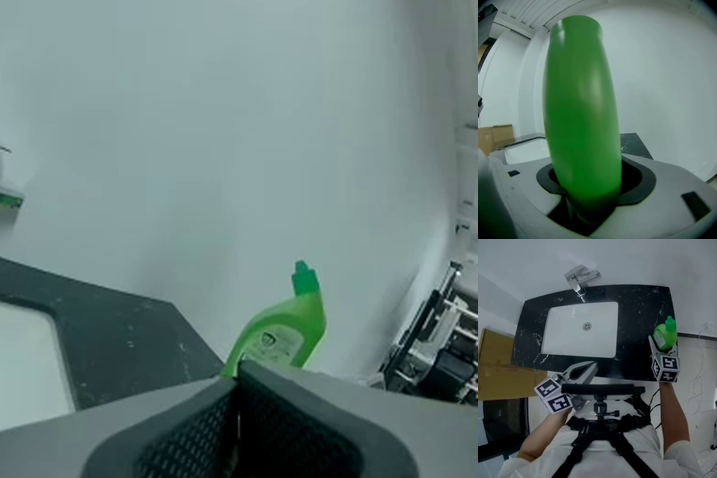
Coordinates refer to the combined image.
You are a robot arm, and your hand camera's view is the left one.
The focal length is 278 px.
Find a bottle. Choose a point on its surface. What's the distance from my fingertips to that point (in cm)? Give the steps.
Where the fingertips would meet: pixel (256, 359), depth ≈ 11.0 cm
Bottle: pixel (279, 325), depth ≈ 31.7 cm
Forward = object depth - fingertip depth = 31.7 - 11.0 = 20.7 cm
Right of the fingertips ≈ 4.2 cm
Down from the fingertips ≈ 5.8 cm
Straight-line distance = √(forward² + right² + down²) = √(20.7² + 4.2² + 5.8²) = 21.9 cm
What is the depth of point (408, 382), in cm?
247.9
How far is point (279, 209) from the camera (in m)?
0.804
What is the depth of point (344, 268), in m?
1.230
